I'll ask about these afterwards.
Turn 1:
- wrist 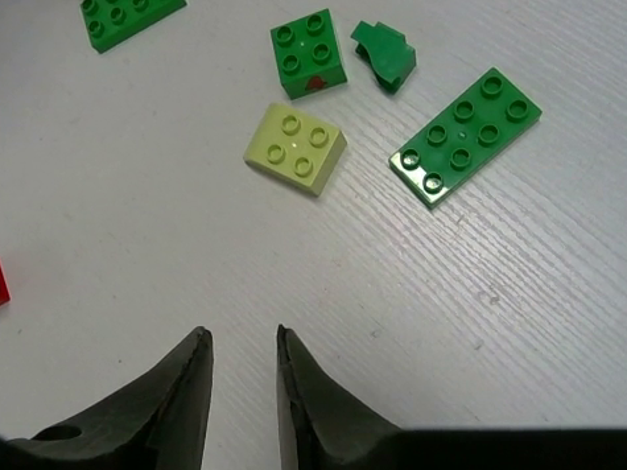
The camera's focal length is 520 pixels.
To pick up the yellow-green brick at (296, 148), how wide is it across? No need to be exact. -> roughly 4 cm
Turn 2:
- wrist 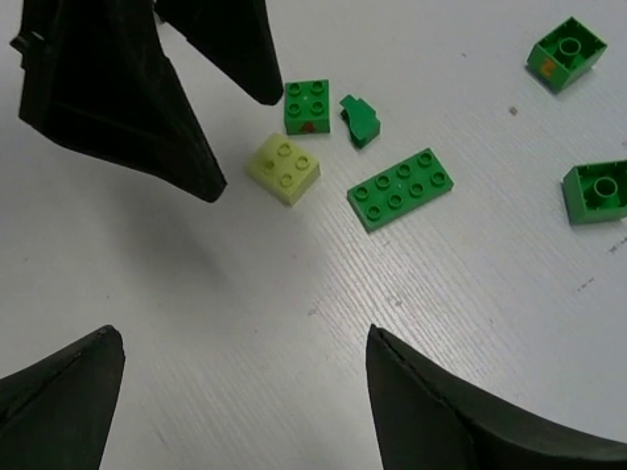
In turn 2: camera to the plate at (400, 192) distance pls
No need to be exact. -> It's about 34 cm away.
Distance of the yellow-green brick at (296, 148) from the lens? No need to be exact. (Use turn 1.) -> Close to 26 cm.
